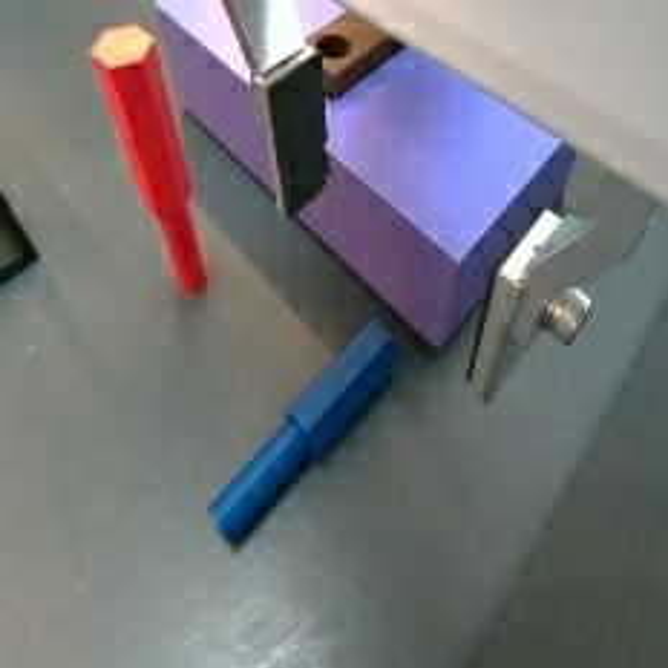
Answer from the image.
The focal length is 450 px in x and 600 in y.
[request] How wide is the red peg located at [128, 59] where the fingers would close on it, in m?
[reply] 0.020 meters.
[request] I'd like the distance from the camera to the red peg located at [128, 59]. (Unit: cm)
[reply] 16.3 centimeters.
